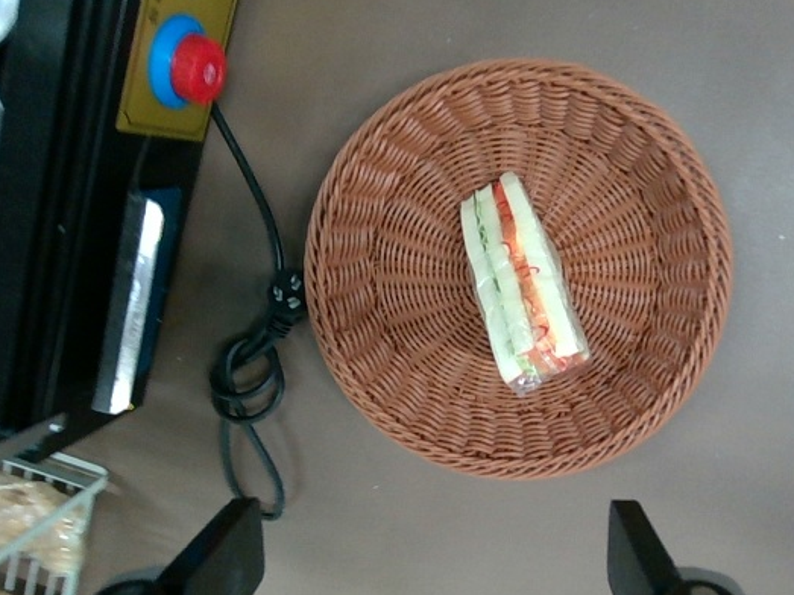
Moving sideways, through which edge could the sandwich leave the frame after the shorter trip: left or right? right
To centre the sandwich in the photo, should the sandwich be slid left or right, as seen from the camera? left
